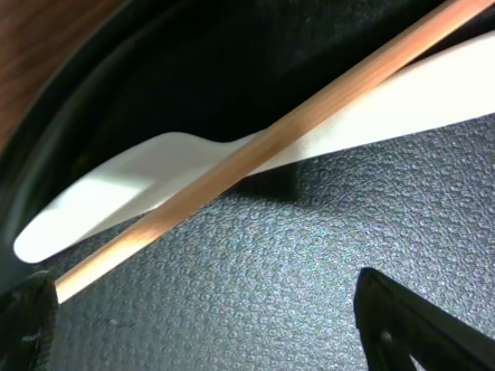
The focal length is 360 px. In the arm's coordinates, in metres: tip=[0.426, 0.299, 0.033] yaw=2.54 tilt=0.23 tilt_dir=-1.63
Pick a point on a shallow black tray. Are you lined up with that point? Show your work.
Shallow black tray: pixel (431, 207)
Where the gripper would land: (215, 243)
Gap right in the image ~ 0.071 m
Gap up in the image ~ 0.016 m
Image right, in the arm's axes = (cos(yaw), sin(yaw)) = (cos(2.54), sin(2.54)) = (-0.824, 0.566)
Image up, in the arm's axes = (-sin(yaw), cos(yaw)) = (-0.566, -0.824)
Move = gap right * image right + gap up * image up = 0.071 * (-0.824, 0.566) + 0.016 * (-0.566, -0.824) = (-0.068, 0.027) m
Goal = tip + move = (0.426, 0.299) + (-0.068, 0.027) = (0.358, 0.326) m
Distance to move = sqrt((-0.068)**2 + 0.027**2) = 0.073 m
Lined up (within 0.02 m)? 0.073 >= 0.02, so no
